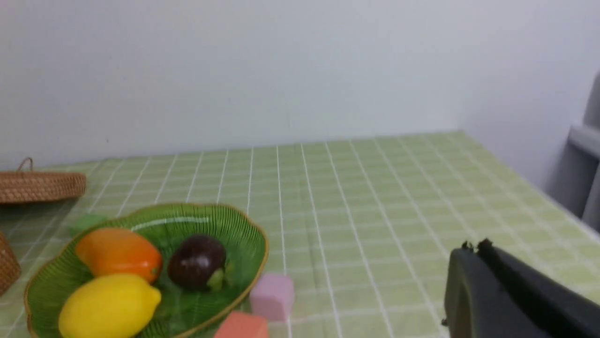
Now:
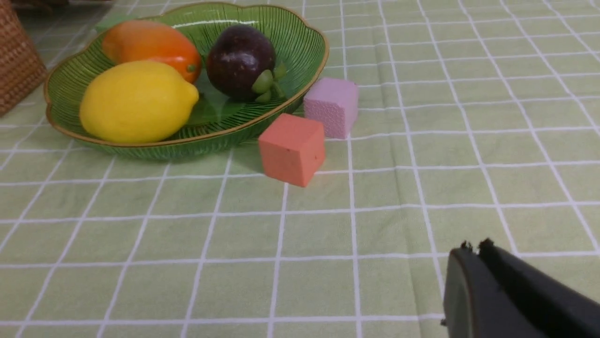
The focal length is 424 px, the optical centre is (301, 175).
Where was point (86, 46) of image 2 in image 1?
[61, 248]
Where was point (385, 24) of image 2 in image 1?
[314, 211]
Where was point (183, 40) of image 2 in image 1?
[148, 247]
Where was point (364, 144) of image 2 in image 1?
[300, 329]
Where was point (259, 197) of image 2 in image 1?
out of view
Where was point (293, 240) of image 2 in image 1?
out of view
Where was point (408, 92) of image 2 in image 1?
[335, 275]
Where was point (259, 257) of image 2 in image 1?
out of view
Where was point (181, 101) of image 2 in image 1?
[147, 305]
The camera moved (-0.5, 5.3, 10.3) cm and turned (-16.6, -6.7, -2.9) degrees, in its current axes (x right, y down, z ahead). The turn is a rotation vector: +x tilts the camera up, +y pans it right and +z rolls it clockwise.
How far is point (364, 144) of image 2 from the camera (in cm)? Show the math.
Match in image 1: (300, 329)
Lens distortion: small
Corrected for the turn = (300, 329) rotated by (16.6, 6.7, 2.9) degrees = (344, 201)
Parallax in y = 201 - 144 = 57 px
Pixels from centre = 201 - 175 = 26 px
Depth = (focal length * move down - pixels from centre * move ahead) / parallax = (424 * 5.3 - 26 * 10.3) / 57 = (2247.2 - 267.8) / 57 = 1979.4 / 57 = 34.7 cm
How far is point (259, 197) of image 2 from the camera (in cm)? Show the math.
Match in image 1: out of view, so can't triangulate
Estimated depth ~ 31.4 cm
